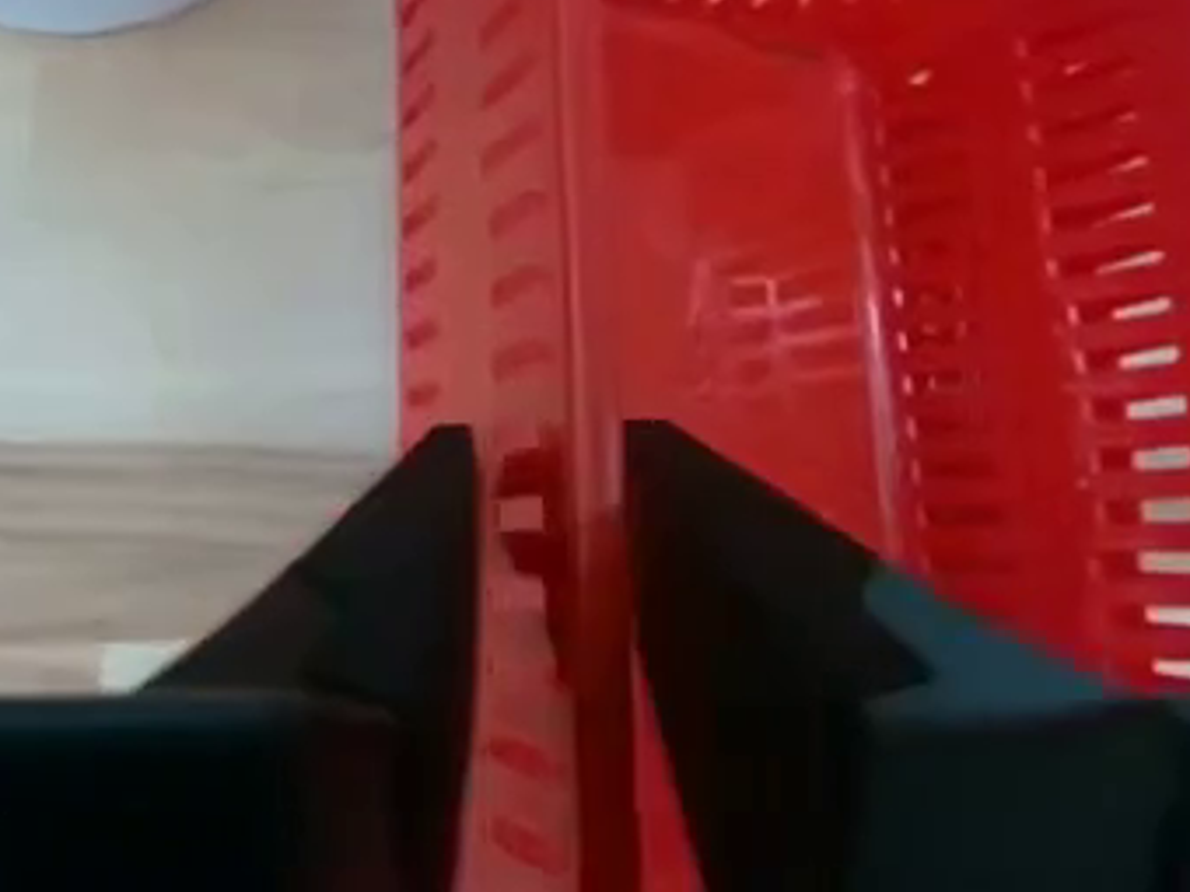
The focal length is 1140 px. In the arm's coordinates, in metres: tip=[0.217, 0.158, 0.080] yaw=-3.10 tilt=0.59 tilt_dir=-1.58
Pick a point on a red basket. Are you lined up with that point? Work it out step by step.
Red basket: at (890, 229)
Going straight down, the gripper lands at: (546, 475)
Offset right in the picture ≈ 0.072 m
Offset up in the picture ≈ 0.049 m
Picture right, in the arm's axes = (cos(yaw), sin(yaw)) = (cos(-3.10), sin(-3.10)) = (-0.999, -0.042)
Picture up, in the arm's axes = (-sin(yaw), cos(yaw)) = (0.042, -0.999)
Move = offset right × picture right + offset up × picture up = 0.072 × (-0.999, -0.042) + 0.049 × (0.042, -0.999) = (-0.070, -0.052) m
New position = tip + move = (0.217, 0.158) + (-0.070, -0.052) = (0.147, 0.106) m
Length of the move = √((-0.070)² + (-0.052)²) = 0.087 m
Lined up (within 0.02 m)? 0.087 ≥ 0.02, so no
